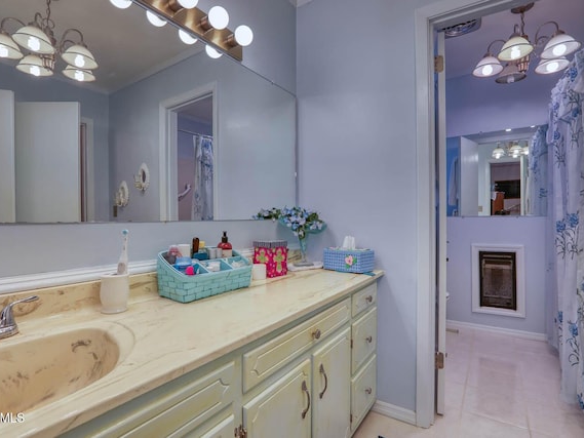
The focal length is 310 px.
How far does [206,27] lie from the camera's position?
4.82 ft

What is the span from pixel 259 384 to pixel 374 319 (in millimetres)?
969

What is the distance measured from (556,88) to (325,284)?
89.3 inches

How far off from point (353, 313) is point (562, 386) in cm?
150

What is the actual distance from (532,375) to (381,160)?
1907 mm

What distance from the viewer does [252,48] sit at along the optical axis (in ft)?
5.87

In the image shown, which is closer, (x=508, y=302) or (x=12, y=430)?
(x=12, y=430)

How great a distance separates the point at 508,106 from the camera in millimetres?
2915

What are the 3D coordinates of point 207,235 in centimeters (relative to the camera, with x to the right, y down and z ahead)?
(-41, 8, 154)

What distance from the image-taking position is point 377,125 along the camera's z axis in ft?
5.86

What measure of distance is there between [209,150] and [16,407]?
1.17 m

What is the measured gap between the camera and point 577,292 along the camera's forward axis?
68.4 inches

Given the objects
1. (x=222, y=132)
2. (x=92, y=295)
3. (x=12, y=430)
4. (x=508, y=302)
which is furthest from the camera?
(x=508, y=302)

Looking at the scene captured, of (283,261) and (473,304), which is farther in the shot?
(473,304)

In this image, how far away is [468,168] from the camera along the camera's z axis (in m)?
3.13

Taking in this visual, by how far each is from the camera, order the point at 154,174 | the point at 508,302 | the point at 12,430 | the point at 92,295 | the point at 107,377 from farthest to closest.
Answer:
the point at 508,302 → the point at 154,174 → the point at 92,295 → the point at 107,377 → the point at 12,430

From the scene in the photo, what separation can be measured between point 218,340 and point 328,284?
0.72 meters

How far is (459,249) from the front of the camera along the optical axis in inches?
122

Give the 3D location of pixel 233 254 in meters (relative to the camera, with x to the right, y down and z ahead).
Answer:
(-0.28, 0.17, 1.49)

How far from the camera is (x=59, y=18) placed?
1033 mm

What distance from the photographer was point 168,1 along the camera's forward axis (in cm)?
131

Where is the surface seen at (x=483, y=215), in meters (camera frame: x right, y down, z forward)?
(1.85, -0.03, 2.99)

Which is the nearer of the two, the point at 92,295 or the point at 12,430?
the point at 12,430
